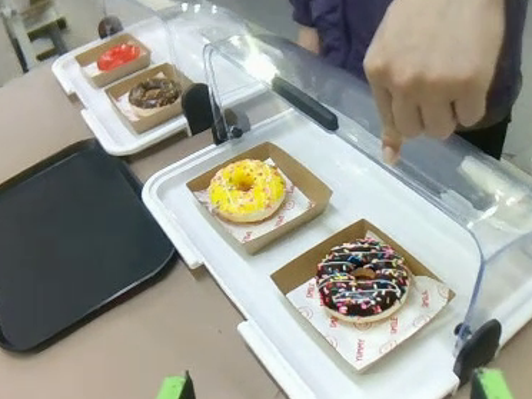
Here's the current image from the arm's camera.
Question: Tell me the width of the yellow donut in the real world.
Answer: 92 millimetres

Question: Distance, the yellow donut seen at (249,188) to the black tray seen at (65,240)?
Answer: 261 millimetres

